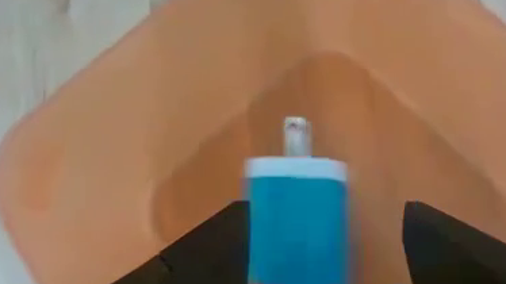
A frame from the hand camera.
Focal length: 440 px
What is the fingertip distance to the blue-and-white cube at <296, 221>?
0.029m.
